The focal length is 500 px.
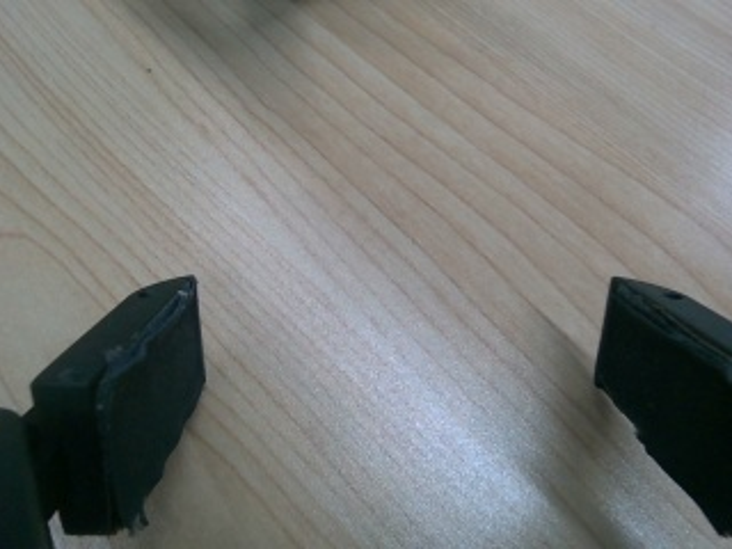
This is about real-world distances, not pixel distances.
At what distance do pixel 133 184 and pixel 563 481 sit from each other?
0.119 meters

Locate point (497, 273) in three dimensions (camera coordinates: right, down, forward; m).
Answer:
(0.031, 0.000, 0.117)

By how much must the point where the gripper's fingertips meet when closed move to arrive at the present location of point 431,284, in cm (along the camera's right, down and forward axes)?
(0.8, -0.4, 0.2)

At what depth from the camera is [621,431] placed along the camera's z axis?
0.331 feet

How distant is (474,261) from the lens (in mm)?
118

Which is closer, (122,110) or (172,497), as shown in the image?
(172,497)

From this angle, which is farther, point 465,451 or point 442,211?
point 442,211

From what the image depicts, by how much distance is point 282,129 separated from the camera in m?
0.137

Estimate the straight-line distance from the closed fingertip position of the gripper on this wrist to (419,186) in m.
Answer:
0.034

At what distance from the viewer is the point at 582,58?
0.156m

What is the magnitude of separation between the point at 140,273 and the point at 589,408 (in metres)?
0.102

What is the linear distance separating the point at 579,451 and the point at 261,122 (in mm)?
112

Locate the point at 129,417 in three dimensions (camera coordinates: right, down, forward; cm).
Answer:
(-3.1, 1.9, 6.4)

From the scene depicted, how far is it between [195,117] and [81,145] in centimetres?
3.1

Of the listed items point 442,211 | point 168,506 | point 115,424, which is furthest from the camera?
point 442,211

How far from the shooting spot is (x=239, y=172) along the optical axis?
12.8 centimetres

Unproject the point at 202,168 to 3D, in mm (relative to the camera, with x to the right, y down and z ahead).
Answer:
(-43, -28, 128)

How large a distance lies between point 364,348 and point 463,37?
109mm

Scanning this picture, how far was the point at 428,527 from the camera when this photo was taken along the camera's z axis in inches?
3.58

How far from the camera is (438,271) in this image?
11.7 cm

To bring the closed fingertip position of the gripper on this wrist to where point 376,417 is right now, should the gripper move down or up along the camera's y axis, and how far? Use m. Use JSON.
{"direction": "down", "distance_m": 0.022}

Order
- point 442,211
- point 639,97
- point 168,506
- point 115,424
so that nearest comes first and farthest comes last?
point 115,424 < point 168,506 < point 442,211 < point 639,97

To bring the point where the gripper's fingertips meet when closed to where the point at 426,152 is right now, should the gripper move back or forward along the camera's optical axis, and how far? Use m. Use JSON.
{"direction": "forward", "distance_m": 0.022}

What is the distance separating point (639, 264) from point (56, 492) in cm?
12.3

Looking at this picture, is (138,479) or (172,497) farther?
(172,497)

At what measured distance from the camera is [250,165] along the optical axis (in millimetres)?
130

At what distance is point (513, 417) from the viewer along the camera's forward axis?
0.101 metres
